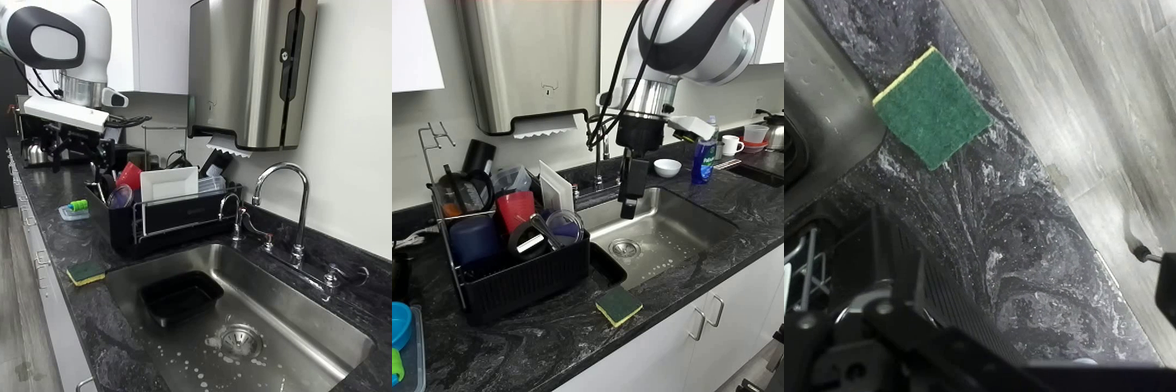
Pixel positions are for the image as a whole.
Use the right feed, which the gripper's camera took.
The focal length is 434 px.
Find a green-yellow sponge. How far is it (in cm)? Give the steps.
Location: (934, 109)
Endpoints: (900, 74), (962, 145)
Span in pixels = √((962 − 900)² + (145 − 74)²) = 94 px
True span ≈ 7.8 cm
Distance = focal length × true span ÷ span in pixels = 434 × 7.8 ÷ 94 = 36.0 cm
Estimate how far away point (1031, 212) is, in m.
0.448
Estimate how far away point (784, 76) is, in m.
0.483
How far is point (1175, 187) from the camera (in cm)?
163.9
